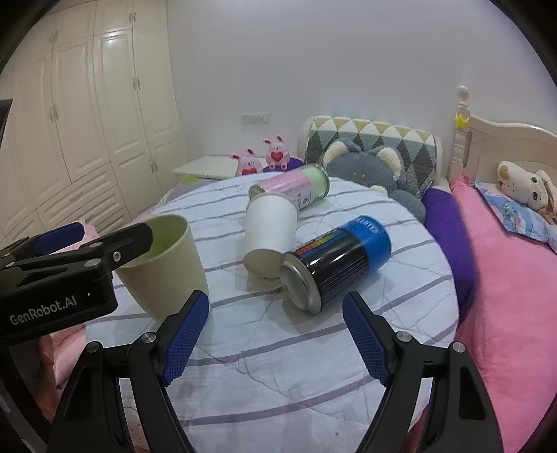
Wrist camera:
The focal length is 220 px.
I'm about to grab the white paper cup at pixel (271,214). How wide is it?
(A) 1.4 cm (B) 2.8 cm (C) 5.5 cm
(C) 5.5 cm

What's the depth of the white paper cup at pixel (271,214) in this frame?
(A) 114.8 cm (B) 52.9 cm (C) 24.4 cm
(C) 24.4 cm

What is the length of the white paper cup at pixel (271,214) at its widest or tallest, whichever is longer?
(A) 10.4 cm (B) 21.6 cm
(A) 10.4 cm

